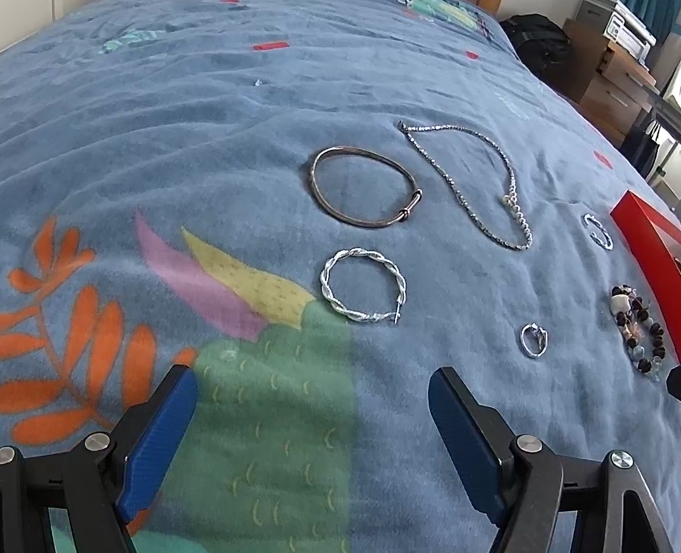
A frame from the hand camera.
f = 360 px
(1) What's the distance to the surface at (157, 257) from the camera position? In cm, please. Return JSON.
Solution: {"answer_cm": 14}
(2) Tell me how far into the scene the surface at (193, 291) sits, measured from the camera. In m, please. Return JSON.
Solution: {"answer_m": 0.14}
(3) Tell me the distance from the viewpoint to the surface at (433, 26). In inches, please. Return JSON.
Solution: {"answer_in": 32}
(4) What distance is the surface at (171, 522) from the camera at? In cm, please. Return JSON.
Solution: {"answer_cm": 9}
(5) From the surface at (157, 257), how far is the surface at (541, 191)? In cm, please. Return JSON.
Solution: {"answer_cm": 29}
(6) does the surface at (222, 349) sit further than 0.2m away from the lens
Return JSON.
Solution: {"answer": false}
